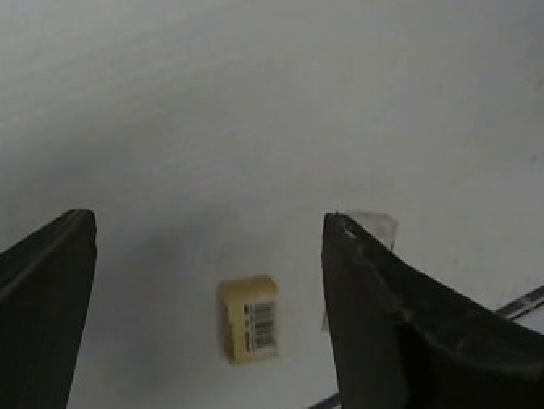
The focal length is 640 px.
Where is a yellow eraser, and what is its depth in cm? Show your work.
Pixel: (249, 298)
Endpoints: (248, 278), (248, 362)
Apparent size = 362 - 278 = 84 px
Real size ≈ 3.5 cm
Depth = focal length × real size / apparent size = 640 × 3.5 / 84 = 26.7 cm
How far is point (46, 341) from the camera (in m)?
0.113
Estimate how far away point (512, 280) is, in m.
0.307
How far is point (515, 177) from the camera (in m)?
0.293
